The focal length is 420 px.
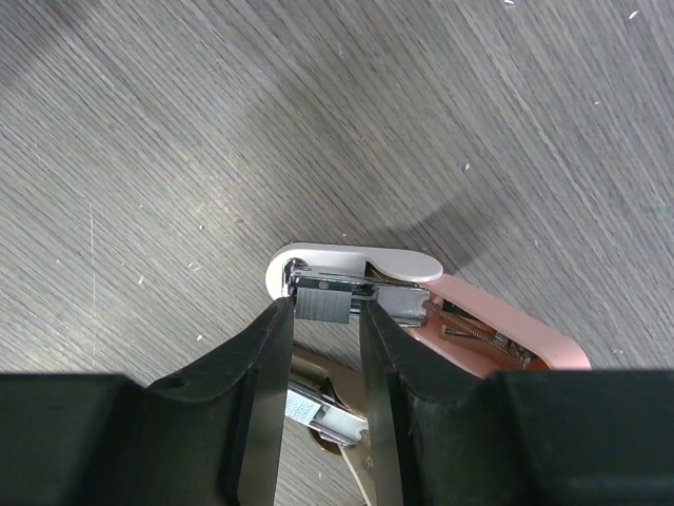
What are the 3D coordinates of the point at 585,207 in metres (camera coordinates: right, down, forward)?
(0.100, -0.020, 0.162)

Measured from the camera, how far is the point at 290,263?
0.526 ft

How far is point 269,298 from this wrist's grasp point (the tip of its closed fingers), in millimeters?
35

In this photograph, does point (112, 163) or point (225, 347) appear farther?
point (112, 163)

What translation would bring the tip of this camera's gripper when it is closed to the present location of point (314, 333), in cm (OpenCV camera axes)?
(-0.5, 1.5, 3.2)

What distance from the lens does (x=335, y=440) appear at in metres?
0.17

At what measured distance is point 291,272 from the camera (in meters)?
0.16

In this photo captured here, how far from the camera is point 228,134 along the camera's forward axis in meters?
0.15

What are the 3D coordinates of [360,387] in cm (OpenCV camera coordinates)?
(1.3, 5.7, 18.1)

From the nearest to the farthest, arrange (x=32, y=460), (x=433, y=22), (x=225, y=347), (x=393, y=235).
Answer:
1. (x=32, y=460)
2. (x=225, y=347)
3. (x=433, y=22)
4. (x=393, y=235)

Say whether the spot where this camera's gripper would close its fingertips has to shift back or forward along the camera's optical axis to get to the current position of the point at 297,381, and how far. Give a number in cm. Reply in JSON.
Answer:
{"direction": "forward", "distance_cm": 2.4}

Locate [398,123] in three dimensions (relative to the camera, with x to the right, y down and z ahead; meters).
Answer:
(0.024, -0.048, 0.148)

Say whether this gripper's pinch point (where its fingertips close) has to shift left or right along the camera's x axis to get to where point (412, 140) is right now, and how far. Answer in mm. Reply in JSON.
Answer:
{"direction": "right", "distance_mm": 32}

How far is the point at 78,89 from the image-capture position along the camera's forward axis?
0.14m

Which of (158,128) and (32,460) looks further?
(158,128)

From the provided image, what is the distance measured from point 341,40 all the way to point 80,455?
5.51 inches

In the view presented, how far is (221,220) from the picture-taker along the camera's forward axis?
0.528 feet

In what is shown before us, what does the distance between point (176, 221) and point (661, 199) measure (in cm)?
19.1

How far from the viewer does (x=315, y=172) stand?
0.15 m

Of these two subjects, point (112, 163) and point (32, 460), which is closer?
point (32, 460)

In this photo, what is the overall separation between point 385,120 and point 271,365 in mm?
96

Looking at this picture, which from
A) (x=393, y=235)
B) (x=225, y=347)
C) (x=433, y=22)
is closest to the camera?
(x=225, y=347)

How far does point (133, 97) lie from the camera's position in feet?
0.47

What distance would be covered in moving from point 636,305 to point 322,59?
0.549 feet

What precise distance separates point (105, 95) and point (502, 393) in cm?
15.8

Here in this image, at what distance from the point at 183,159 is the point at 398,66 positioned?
8.3 cm

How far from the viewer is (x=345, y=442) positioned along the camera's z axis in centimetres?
17.6
